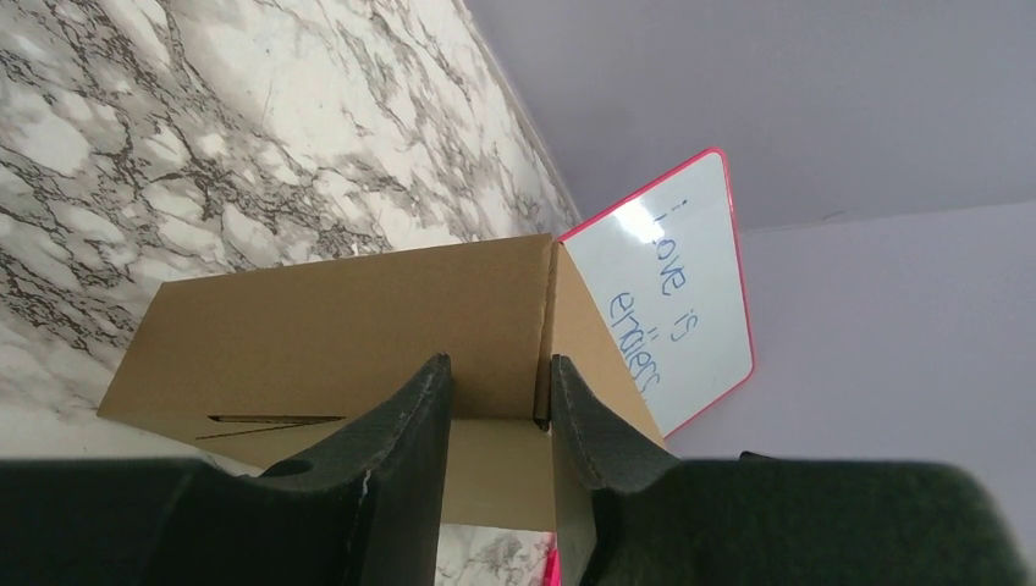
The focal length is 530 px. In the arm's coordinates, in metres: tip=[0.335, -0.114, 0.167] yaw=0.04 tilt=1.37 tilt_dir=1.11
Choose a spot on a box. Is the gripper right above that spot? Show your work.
Box: pixel (275, 348)
Spot straight below the gripper: (364, 368)
Error right in the picture ≈ 0.002 m
Error up in the picture ≈ 0.008 m
Picture right, in the arm's axes = (cos(yaw), sin(yaw)) = (cos(0.04), sin(0.04)) = (0.999, 0.040)
Picture up, in the arm's axes = (-sin(yaw), cos(yaw)) = (-0.040, 0.999)
Move = error right * picture right + error up * picture up = 0.002 * (0.999, 0.040) + 0.008 * (-0.040, 0.999) = (0.002, 0.008) m
New position = tip + move = (0.335, -0.114) + (0.002, 0.008) = (0.337, -0.106) m
Length of the move = sqrt(0.002^2 + 0.008^2) = 0.008 m
Lined up (within 0.02 m)? 0.008 < 0.02, so yes
